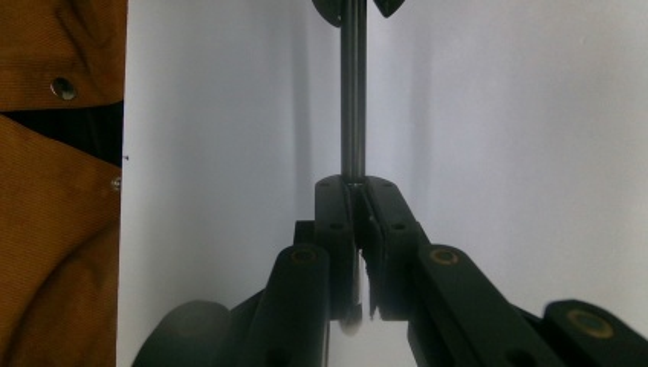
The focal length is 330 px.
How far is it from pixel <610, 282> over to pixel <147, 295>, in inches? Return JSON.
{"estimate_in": 9.2}

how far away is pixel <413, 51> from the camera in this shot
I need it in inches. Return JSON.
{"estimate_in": 6.3}

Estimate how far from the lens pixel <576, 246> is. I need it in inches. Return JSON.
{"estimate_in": 6.6}

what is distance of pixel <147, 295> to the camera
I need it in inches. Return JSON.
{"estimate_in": 6.4}

